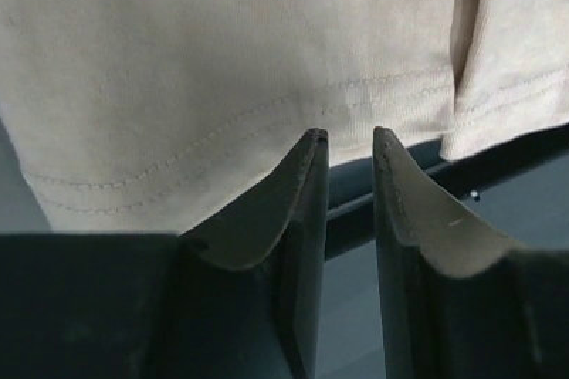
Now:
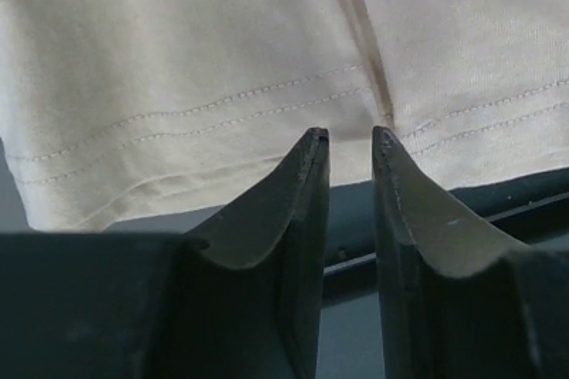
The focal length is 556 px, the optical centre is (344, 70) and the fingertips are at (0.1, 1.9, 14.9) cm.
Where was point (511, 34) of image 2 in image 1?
[558, 26]
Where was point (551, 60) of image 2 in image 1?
out of view
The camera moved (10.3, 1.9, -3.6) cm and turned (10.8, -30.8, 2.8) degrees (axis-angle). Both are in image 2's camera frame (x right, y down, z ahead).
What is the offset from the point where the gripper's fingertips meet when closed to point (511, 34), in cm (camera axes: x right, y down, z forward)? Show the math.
Match in image 1: (558, 26)
Lens distortion: small
Corrected for the turn = (558, 26) rotated by (-10.8, 30.8, -2.8) degrees = (1051, 113)
Parallax in x = 1051 - 511 = 540 px
Pixels from centre = 1051 - 344 = 707 px
Depth = (focal length · move right - pixels from centre · move ahead) / parallax = (556 · 10.3 - 707 · (-3.6)) / 540 = (5726.8 - (-2545.2)) / 540 = 8272 / 540 = 15.3 cm
Right of the camera = (x - centre x) · depth / focal length = (511 - 344) · 15.3 / 556 = 4.6 cm
Down from the camera = (y - centre y) · depth / focal length = (34 - 70) · 15.3 / 556 = -1.0 cm
From the fingertips = (right, down, depth) - fingertips = (4.6, -1.0, 15.3) - (0.1, 1.9, 14.9) = (4.5, -2.9, 0.4) cm
Between the fingers? no
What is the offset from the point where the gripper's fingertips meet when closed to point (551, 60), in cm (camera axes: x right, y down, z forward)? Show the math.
Match in image 1: out of view, so can't triangulate
Estimated depth ≈ 15.5 cm
Right of the camera = (x - centre x) · depth / focal length = (551 - 344) · 15.5 / 556 = 5.8 cm
Down from the camera = (y - centre y) · depth / focal length = (60 - 70) · 15.5 / 556 = -0.3 cm
From the fingertips = (right, down, depth) - fingertips = (5.8, -0.3, 15.5) - (0.1, 1.9, 14.9) = (5.7, -2.2, 0.6) cm
Between the fingers? no
